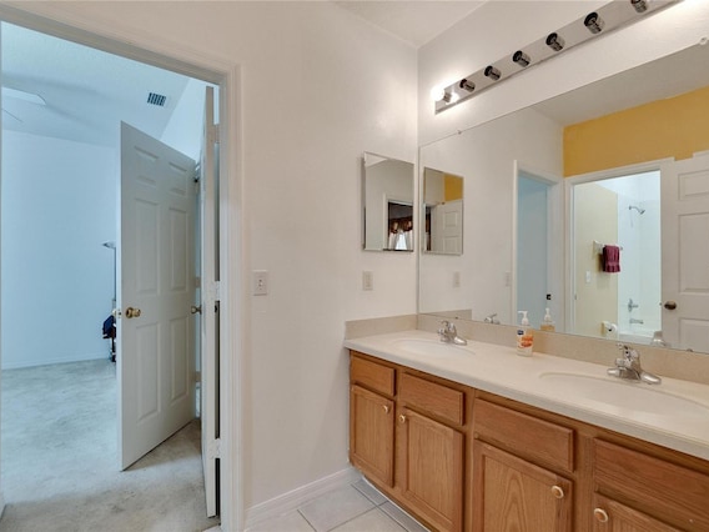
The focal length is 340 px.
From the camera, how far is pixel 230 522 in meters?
1.56

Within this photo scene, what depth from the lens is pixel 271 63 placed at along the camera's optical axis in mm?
1697

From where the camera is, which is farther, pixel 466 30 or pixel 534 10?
pixel 466 30

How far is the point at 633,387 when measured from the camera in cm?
119

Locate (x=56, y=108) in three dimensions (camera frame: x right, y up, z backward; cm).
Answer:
(-309, 164, -355)

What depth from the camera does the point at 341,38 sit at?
1938mm

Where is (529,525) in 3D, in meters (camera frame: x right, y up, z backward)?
(0.58, -0.85, -1.12)

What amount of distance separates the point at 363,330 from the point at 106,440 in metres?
2.04

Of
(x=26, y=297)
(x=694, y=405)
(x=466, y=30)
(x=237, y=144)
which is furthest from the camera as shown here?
(x=26, y=297)

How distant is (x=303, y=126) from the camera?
1799 millimetres

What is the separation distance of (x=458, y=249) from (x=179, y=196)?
6.97 ft

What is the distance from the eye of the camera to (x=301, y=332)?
5.86 feet

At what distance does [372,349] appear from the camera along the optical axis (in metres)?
1.73

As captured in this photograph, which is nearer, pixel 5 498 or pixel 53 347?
pixel 5 498

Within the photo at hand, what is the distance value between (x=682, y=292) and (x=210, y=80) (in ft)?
7.09

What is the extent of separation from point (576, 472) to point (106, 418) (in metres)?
3.27

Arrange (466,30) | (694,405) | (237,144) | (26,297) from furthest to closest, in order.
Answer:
(26,297) → (466,30) → (237,144) → (694,405)

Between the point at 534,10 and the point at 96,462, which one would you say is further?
the point at 96,462

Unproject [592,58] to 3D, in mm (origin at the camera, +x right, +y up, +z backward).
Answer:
(1040, 909, -1482)

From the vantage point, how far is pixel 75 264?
4519 mm

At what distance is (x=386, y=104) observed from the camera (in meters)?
2.14

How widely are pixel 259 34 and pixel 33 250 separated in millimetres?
4476

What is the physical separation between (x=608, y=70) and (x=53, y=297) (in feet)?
19.4
